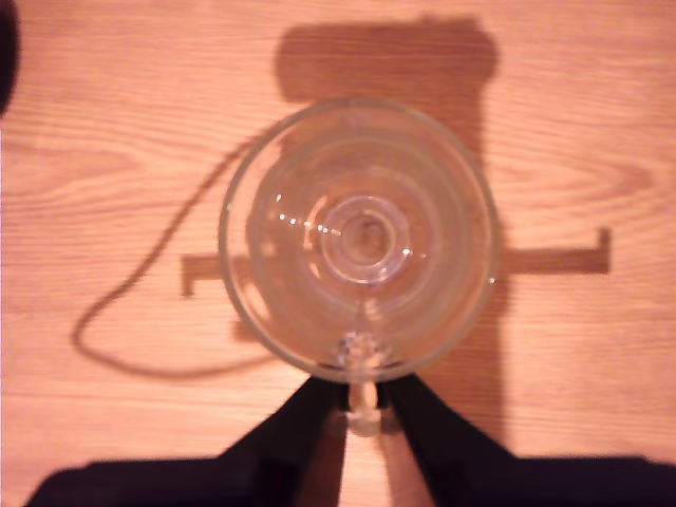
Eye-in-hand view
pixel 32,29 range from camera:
226 mm
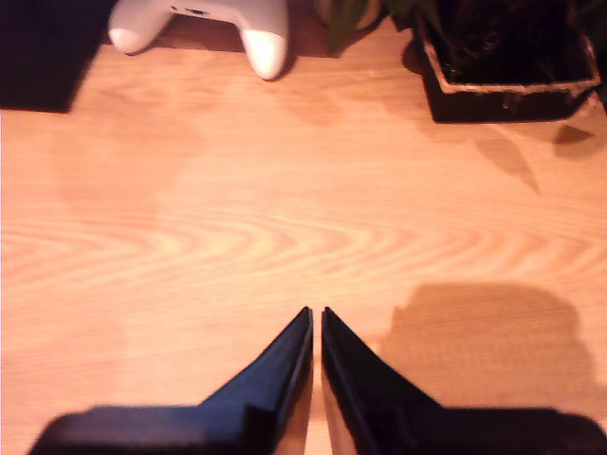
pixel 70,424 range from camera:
55 mm
